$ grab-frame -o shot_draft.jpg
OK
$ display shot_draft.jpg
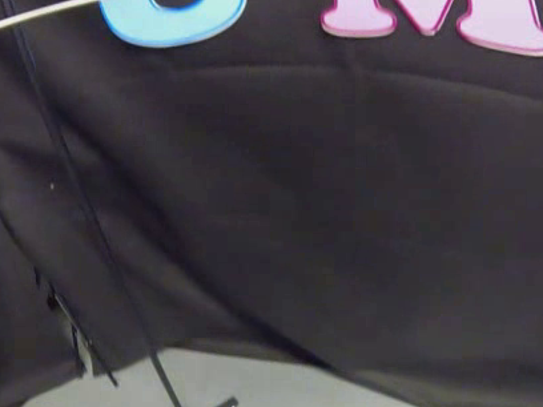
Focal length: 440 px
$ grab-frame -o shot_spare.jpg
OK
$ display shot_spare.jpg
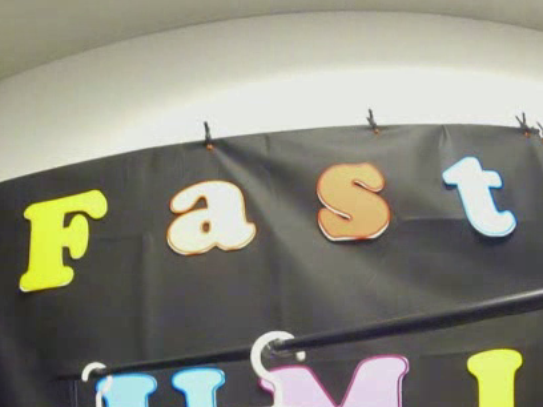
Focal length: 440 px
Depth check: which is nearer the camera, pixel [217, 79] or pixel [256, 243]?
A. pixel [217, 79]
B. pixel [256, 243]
B
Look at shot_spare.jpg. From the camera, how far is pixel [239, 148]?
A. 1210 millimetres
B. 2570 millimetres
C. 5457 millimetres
A
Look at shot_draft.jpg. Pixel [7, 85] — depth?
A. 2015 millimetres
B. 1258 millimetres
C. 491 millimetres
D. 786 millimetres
D
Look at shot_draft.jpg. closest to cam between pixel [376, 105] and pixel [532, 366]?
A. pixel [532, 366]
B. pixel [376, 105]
B
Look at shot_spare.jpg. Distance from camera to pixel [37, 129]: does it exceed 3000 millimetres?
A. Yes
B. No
B
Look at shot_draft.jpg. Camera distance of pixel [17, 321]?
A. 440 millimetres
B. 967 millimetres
B
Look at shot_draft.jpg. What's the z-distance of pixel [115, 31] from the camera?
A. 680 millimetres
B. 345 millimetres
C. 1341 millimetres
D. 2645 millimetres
A
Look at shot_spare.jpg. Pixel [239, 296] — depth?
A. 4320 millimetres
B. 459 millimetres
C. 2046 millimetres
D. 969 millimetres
D
